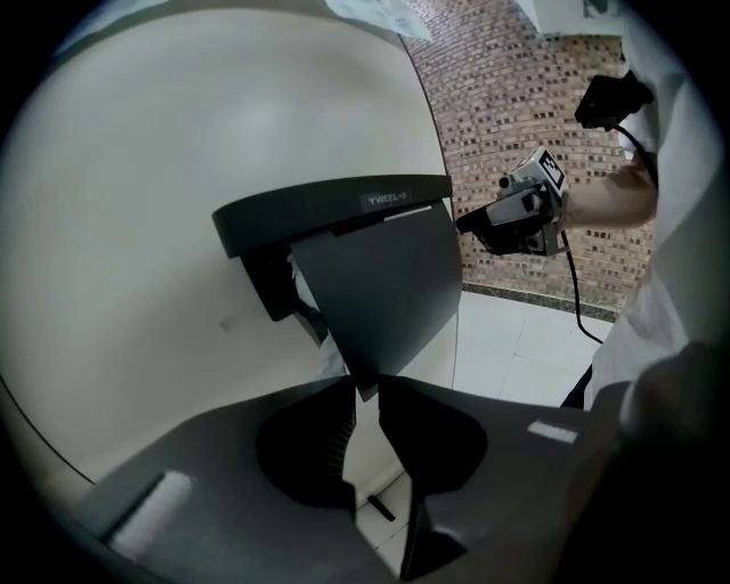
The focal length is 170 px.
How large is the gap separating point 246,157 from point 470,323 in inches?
71.01

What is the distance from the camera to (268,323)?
0.142 metres

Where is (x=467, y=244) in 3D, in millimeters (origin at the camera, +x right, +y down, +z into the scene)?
(1081, -483, 1609)

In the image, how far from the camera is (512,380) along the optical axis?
0.871 meters

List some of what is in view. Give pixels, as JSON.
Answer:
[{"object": "wall", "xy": [149, 171]}, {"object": "holder", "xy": [332, 208]}]

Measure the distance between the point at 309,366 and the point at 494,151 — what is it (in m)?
1.955

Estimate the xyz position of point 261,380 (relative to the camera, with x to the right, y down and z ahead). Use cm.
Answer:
(-10.0, 8.9, 14.4)

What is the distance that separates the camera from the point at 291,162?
5.16 inches

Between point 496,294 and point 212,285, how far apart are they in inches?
84.33

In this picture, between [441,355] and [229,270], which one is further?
[441,355]

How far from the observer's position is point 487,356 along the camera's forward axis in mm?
1112

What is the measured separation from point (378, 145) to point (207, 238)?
21.7cm

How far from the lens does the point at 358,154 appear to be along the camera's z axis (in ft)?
0.554

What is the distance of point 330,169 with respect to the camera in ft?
0.504

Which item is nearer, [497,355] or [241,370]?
[241,370]

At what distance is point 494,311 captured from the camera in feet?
4.744

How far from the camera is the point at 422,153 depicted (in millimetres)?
234
